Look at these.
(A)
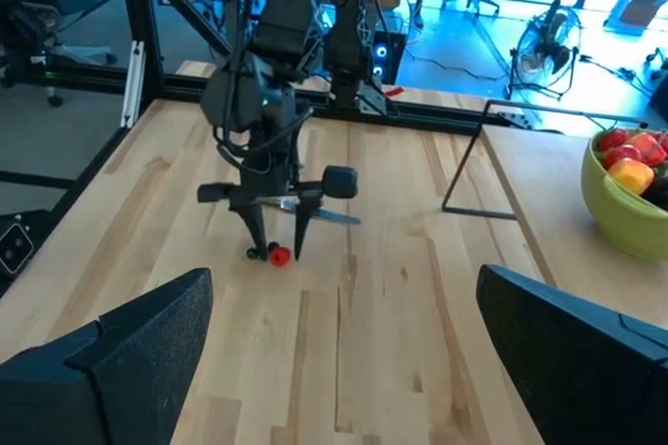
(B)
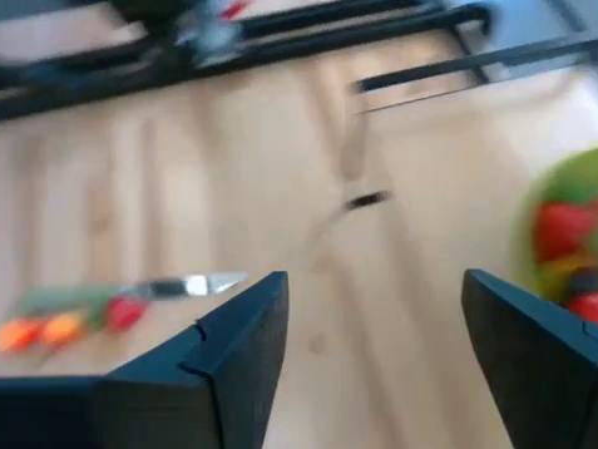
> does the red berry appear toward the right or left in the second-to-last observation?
right
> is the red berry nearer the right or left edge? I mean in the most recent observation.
right
